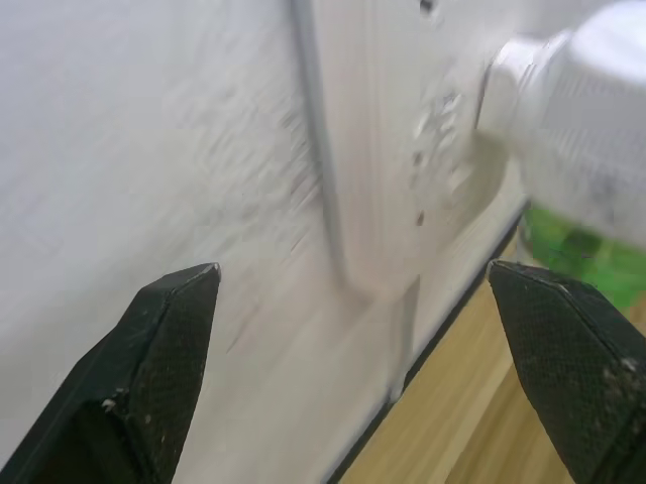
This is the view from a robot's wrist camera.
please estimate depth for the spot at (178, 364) About 7.3cm
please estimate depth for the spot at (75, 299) About 8.7cm
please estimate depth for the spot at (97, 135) About 7.7cm
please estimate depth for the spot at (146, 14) About 7.5cm
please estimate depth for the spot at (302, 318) About 15.2cm
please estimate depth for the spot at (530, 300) About 8.3cm
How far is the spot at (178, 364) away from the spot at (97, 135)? About 4.7cm
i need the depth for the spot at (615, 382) About 5.9cm
